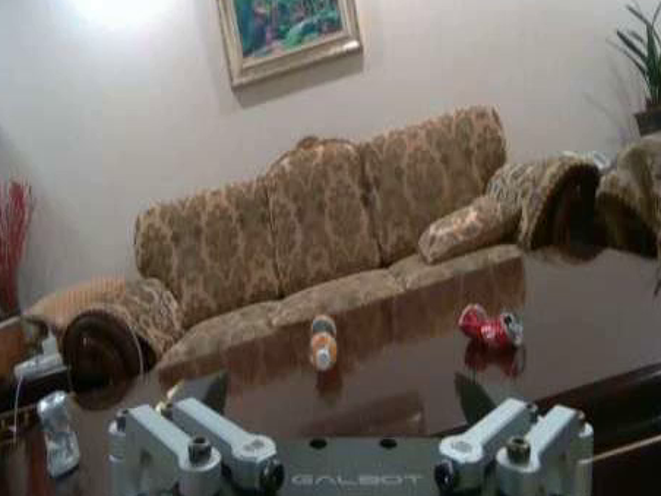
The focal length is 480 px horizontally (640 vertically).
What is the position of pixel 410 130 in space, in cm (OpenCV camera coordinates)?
(42.9, -47.7, 258.2)

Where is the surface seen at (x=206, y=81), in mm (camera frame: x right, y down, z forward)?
(-744, -750, 2813)

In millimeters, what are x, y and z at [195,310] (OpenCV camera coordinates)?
(-716, 248, 2498)

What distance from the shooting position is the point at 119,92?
280.4cm

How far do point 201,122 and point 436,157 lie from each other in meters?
1.389

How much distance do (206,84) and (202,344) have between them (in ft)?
4.429

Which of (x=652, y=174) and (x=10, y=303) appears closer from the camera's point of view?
(x=652, y=174)

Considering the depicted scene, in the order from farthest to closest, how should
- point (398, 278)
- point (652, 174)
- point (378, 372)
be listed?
1. point (398, 278)
2. point (652, 174)
3. point (378, 372)

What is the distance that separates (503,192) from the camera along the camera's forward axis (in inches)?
89.26

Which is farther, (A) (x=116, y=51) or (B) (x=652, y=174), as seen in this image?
(A) (x=116, y=51)

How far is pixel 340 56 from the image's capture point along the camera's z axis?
282.7cm

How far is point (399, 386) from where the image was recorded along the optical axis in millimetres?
890

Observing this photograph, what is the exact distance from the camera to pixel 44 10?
2759 mm

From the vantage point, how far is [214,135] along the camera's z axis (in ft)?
9.306

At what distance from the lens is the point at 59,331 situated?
88.73 inches

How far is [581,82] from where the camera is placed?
2.871 meters

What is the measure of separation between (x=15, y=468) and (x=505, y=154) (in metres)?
2.348

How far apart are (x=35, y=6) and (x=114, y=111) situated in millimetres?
664

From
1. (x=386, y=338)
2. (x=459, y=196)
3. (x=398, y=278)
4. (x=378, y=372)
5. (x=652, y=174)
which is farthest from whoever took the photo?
(x=459, y=196)

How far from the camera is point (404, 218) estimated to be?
99.04 inches

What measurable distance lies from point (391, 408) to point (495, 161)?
1.967 metres

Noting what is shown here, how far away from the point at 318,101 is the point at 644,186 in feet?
5.634
